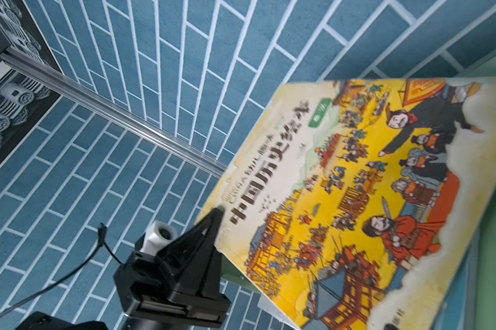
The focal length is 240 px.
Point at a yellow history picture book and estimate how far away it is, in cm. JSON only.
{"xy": [352, 192], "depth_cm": 17.9}
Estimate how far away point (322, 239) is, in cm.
17.6
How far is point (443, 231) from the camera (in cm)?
13.6
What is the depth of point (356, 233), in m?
0.163
